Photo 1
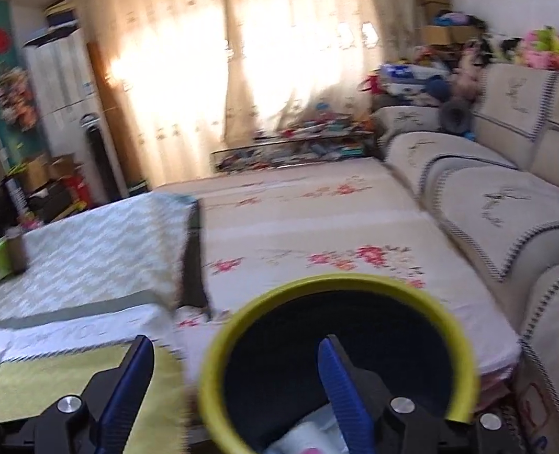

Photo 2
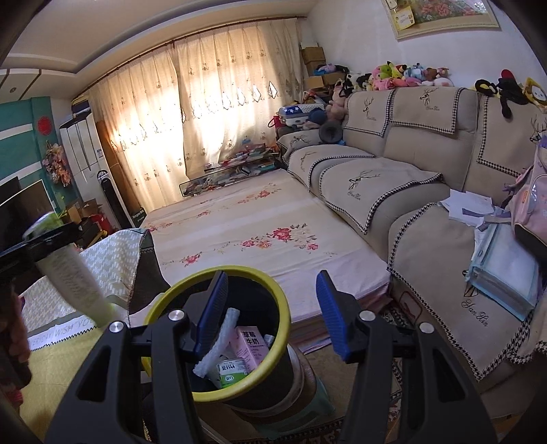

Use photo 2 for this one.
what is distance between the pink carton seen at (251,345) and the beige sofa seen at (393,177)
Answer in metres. ~0.96 m.
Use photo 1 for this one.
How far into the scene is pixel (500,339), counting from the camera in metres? ~0.73 m.
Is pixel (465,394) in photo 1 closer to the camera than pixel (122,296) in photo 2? Yes.
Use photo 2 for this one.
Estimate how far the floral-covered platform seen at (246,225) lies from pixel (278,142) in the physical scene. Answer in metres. ~1.12 m.
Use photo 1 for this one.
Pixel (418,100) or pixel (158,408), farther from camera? Pixel (418,100).
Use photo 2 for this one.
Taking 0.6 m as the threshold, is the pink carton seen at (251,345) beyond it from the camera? No.
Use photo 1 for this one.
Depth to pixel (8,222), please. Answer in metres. ~1.59 m.
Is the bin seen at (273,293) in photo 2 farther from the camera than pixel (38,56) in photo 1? No.
